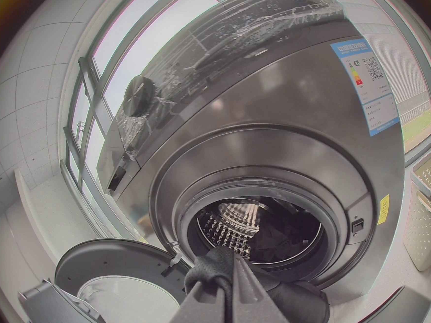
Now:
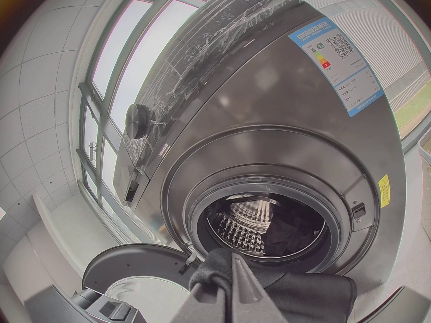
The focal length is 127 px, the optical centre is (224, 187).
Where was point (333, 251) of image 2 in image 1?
[326, 261]
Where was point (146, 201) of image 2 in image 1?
[132, 191]
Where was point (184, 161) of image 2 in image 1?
[187, 151]
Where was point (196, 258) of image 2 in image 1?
[180, 260]
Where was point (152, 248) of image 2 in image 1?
[134, 246]
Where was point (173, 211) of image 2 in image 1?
[162, 206]
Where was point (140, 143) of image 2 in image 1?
[137, 123]
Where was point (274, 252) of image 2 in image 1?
[261, 257]
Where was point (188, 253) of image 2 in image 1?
[172, 254]
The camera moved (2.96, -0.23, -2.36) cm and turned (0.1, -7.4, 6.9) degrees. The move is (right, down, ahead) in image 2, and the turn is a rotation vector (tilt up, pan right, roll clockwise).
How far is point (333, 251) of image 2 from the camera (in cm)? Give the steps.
Match in image 1: (326, 261)
Lens distortion: too large to triangulate
Depth ≈ 18.3 cm
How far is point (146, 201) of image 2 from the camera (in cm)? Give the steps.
Match in image 1: (132, 191)
Lens distortion: too large to triangulate
Depth ≈ 28.5 cm
